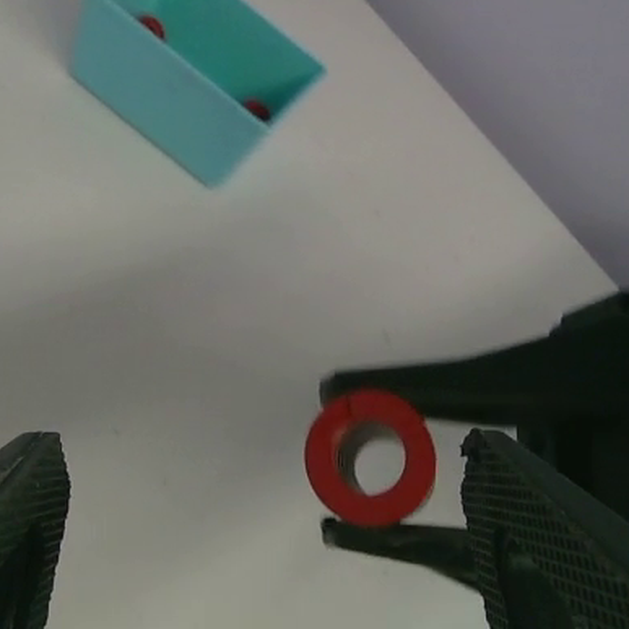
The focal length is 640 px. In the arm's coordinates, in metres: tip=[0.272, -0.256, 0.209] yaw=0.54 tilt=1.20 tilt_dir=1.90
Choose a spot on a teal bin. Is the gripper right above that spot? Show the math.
Teal bin: at (182, 85)
Spot straight below the gripper: below the image
Gap right in the image ≈ 0.026 m
Gap up in the image ≈ 0.290 m
Image right, in the arm's axes = (cos(yaw), sin(yaw)) = (cos(0.54), sin(0.54)) = (0.858, 0.514)
Image up, in the arm's axes = (-sin(yaw), cos(yaw)) = (-0.514, 0.858)
Move = gap right × image right + gap up × image up = 0.026 × (0.858, 0.514) + 0.290 × (-0.514, 0.858) = (-0.127, 0.262) m
New position = tip + move = (0.272, -0.256) + (-0.127, 0.262) = (0.145, 0.006) m
Distance to move = √((-0.127)² + 0.262²) = 0.291 m
Lined up (within 0.02 m)? 0.291 ≥ 0.02, so no
